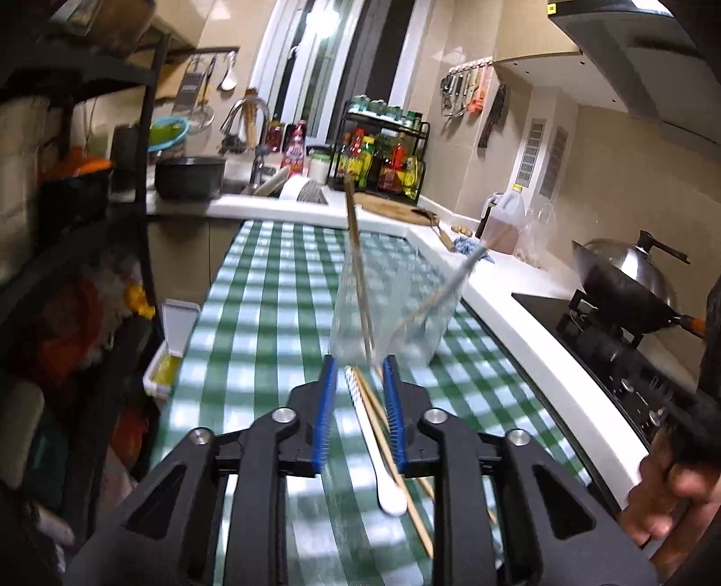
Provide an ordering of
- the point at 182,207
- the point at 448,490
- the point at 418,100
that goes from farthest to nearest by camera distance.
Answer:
1. the point at 418,100
2. the point at 182,207
3. the point at 448,490

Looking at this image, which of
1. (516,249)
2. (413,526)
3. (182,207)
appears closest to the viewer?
(413,526)

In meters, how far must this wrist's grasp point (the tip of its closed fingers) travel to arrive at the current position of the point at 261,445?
0.07

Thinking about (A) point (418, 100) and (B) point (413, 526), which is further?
(A) point (418, 100)

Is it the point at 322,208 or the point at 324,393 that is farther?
the point at 322,208

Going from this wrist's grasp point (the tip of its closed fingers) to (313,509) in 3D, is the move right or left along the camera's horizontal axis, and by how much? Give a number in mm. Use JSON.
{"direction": "left", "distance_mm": 39}

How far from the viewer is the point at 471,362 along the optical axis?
40.0 centimetres

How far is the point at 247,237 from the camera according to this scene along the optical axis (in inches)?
24.59

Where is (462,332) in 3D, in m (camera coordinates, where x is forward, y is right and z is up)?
(0.470, 0.181, -0.071)

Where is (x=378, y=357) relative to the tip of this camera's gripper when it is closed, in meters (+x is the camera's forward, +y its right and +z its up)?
(0.215, 0.023, -0.047)

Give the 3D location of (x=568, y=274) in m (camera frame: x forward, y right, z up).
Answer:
(0.800, 0.751, 0.068)

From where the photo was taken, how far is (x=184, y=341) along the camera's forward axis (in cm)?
81.6

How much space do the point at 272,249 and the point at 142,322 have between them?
1.826 feet

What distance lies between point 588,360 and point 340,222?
2.334 ft

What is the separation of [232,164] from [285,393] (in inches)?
43.57

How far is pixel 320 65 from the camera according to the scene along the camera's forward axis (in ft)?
3.34

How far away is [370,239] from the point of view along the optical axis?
78.9 centimetres

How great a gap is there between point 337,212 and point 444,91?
0.83 meters

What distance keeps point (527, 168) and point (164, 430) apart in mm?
1216

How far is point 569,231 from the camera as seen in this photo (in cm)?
80.9

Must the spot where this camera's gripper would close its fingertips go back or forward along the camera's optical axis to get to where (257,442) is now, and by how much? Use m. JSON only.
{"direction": "back", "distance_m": 0.066}

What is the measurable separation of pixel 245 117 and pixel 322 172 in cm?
48.2

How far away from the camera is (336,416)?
27.0 centimetres

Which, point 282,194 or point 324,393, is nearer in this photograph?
point 324,393

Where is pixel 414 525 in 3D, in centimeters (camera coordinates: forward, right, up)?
(17.3, 4.6, -20.0)

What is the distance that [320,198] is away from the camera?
3.126 ft

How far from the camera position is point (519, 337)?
39.8 centimetres
